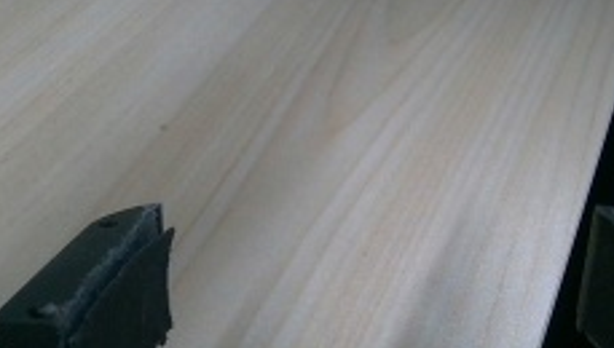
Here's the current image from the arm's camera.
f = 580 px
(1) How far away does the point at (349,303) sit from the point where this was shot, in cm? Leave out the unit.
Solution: 13.3
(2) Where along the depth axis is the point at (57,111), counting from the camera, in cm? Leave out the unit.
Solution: 15.2
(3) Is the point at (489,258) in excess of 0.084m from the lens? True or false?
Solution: true
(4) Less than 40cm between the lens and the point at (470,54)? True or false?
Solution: true
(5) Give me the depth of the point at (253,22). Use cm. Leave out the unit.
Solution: 17.5
